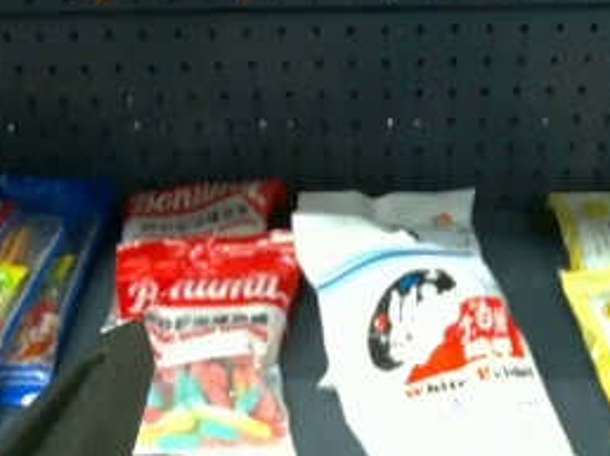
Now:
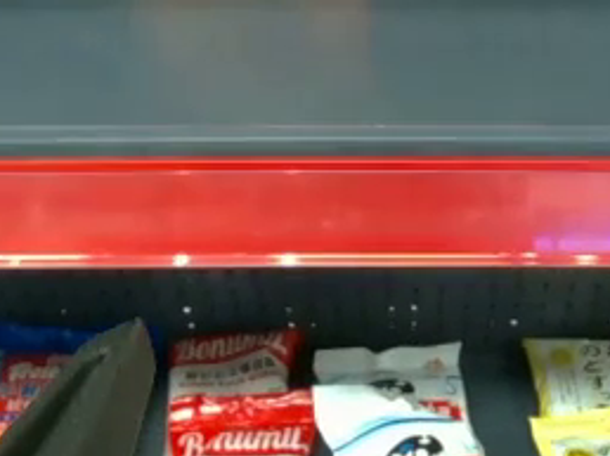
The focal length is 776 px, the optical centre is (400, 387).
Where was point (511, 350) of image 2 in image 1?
[535, 211]
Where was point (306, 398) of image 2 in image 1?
[285, 235]
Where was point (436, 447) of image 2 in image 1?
[446, 283]
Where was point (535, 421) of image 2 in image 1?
[566, 275]
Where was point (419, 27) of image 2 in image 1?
out of view
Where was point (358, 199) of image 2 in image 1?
out of view
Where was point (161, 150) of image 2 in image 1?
out of view
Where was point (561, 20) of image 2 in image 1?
out of view
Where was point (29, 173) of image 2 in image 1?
out of view
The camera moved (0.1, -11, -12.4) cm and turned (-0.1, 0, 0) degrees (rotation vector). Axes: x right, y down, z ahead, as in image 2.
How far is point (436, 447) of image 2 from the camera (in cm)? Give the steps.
In image 1: (446, 283)
Lens distortion: small
With the camera's turn undone = (446, 283) rotated by (0.1, 0, 0) degrees = (446, 282)
Shift in y = 282 − 447 = -165 px
Pixels from centre = 282 − 387 = -105 px
Depth = (focal length × move down − pixels from centre × move ahead) / shift = (776 × (-11) − (-105) × (-12.4)) / (-165) = (-8536 − 1302) / (-165) = -9838 / (-165) = 59.6 cm
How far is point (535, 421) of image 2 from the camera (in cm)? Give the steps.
In image 1: (566, 275)
Lens distortion: small
With the camera's turn undone = (566, 275) rotated by (0.1, 0, 0) degrees = (566, 274)
Shift in y = 274 − 421 = -147 px
Pixels from centre = 274 − 387 = -113 px
Depth = (focal length × move down − pixels from centre × move ahead) / shift = (776 × (-11) − (-113) × (-12.4)) / (-147) = (-8536 − 1401.2) / (-147) = -9937.2 / (-147) = 67.6 cm
